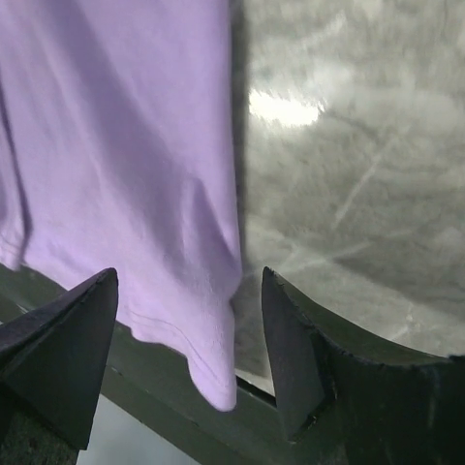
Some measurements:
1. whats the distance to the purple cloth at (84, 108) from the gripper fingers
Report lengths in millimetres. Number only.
106
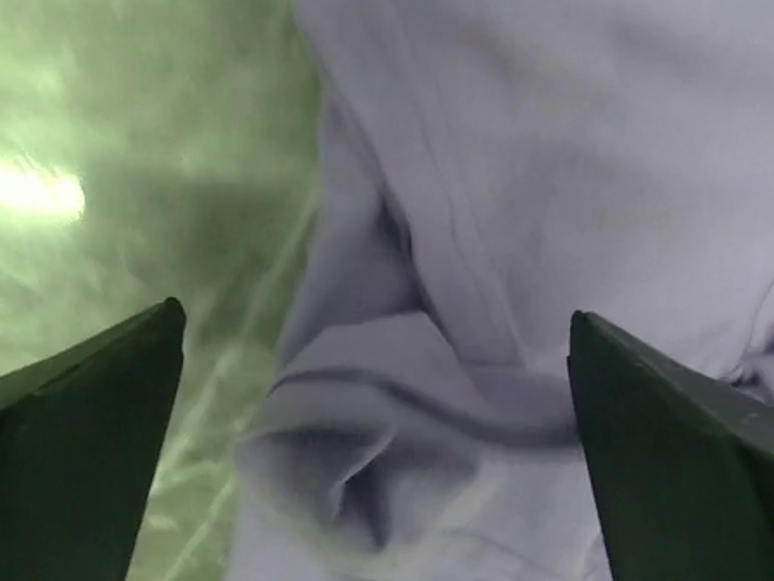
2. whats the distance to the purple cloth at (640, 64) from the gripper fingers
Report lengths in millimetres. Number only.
94
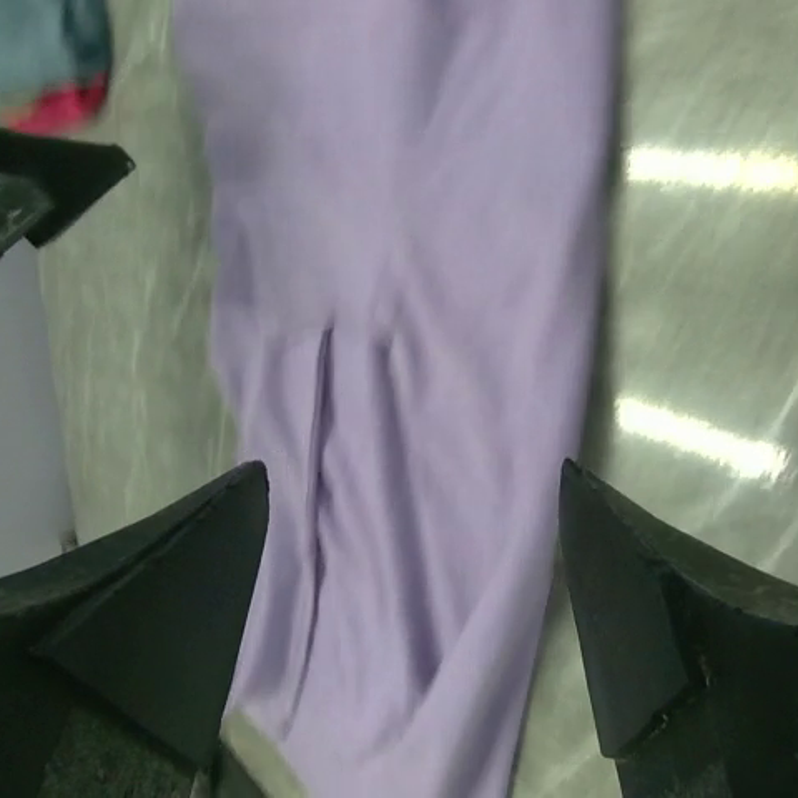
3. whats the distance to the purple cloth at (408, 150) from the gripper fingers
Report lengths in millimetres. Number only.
160
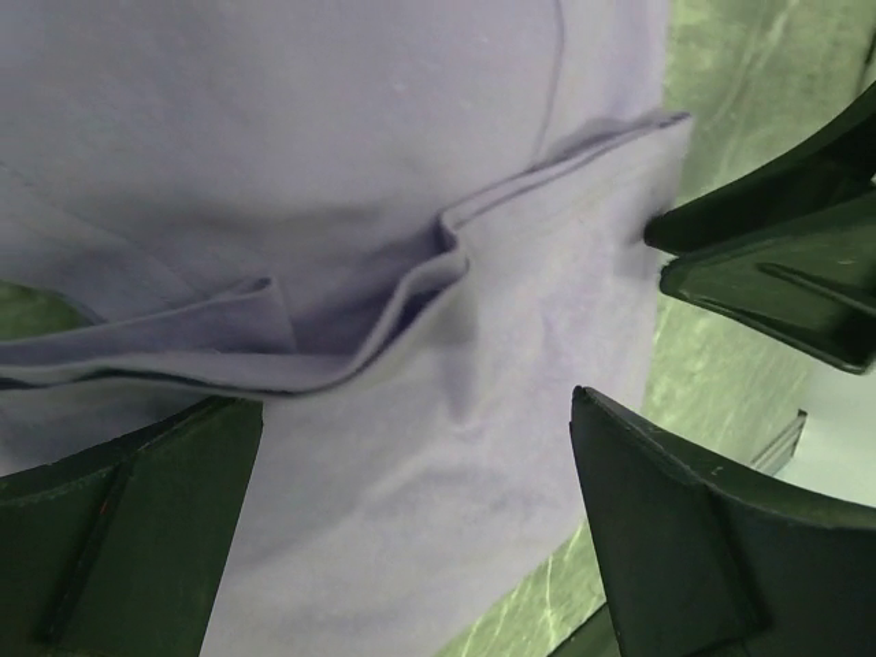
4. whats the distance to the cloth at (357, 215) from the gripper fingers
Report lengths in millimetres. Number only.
53
